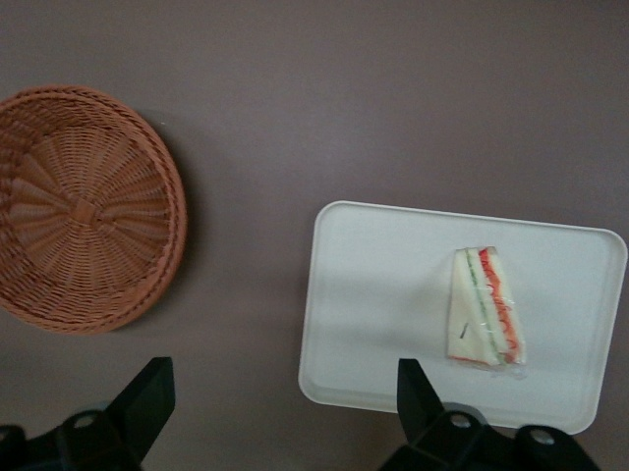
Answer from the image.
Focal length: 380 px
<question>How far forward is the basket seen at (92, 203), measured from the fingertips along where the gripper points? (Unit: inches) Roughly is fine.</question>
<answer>Around 13 inches to go.</answer>
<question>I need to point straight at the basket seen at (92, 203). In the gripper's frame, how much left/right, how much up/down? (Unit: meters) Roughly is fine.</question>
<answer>Go 0.27 meters left and 0.05 meters up.</answer>
